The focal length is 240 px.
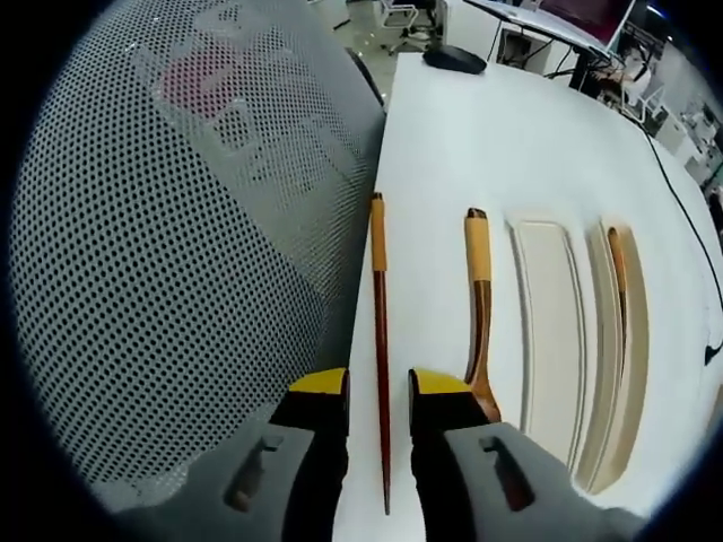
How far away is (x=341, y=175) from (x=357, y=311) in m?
0.10

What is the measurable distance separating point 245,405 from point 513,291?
0.17 meters

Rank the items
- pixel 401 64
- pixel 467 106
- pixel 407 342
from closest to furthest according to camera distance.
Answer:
pixel 407 342 → pixel 467 106 → pixel 401 64

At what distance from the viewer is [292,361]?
0.13 m

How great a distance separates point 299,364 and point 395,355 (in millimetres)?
59

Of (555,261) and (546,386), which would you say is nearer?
(546,386)

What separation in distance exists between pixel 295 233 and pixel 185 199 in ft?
0.23

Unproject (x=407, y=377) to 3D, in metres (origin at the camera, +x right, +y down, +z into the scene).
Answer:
(0.020, 0.067, 0.129)

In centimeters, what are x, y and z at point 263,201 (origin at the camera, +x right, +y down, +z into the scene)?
(-5.7, -3.3, 11.2)

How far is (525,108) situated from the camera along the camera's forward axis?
21.3 centimetres

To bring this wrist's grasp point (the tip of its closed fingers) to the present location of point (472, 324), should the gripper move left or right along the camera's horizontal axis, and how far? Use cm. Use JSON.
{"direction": "right", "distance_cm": 5.0}

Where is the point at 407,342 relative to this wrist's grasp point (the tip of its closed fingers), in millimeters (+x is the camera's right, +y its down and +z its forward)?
(9, -9, 9)

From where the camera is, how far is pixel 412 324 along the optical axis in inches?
5.55

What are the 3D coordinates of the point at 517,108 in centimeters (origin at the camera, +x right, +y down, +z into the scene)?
(18.4, -19.8, 21.3)

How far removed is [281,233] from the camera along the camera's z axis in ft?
0.41

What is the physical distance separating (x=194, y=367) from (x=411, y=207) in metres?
0.17

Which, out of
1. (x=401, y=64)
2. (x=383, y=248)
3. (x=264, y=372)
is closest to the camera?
(x=264, y=372)

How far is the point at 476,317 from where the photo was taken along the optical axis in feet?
0.44

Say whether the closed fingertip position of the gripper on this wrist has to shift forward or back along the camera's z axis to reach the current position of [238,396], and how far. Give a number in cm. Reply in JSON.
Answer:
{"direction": "back", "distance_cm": 3.6}

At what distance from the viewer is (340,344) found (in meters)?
0.15

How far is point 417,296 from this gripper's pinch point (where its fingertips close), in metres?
0.04

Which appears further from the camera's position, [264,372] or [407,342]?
[407,342]

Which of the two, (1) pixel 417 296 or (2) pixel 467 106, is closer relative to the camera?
(1) pixel 417 296

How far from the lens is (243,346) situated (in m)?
0.10

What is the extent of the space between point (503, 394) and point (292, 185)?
0.18 m

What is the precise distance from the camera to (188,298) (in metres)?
0.08

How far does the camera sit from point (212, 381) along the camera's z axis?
0.08m
